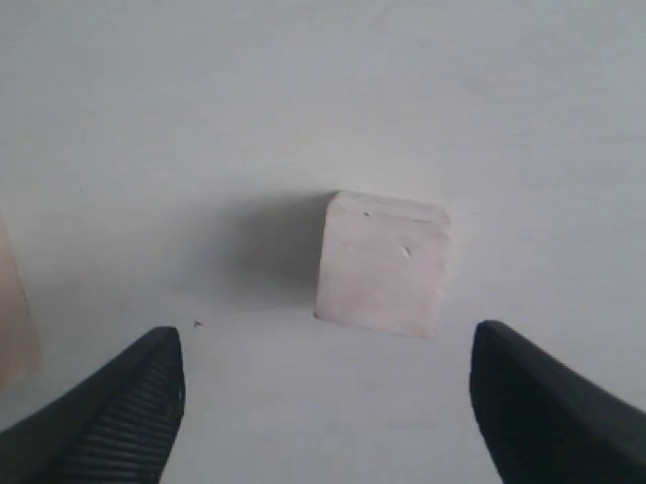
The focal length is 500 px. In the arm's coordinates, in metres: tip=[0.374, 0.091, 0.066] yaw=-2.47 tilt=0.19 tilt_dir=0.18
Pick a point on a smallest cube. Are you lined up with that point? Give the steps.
Smallest cube: at (385, 244)
Spot straight below the gripper: (347, 290)
Error right in the picture: about 0.011 m
Error up in the picture: about 0.015 m
Picture right, in the arm's axes = (cos(yaw), sin(yaw)) = (cos(-2.47), sin(-2.47)) = (-0.783, -0.622)
Picture up, in the arm's axes = (-sin(yaw), cos(yaw)) = (0.622, -0.783)
Move = error right * picture right + error up * picture up = 0.011 * (-0.783, -0.622) + 0.015 * (0.622, -0.783) = (0.001, -0.019) m
New position = tip + move = (0.374, 0.091) + (0.001, -0.019) = (0.375, 0.072) m
Distance to move = sqrt(0.001^2 + (-0.019)^2) = 0.019 m
Lined up (within 0.02 m)? 0.019 < 0.02, so yes
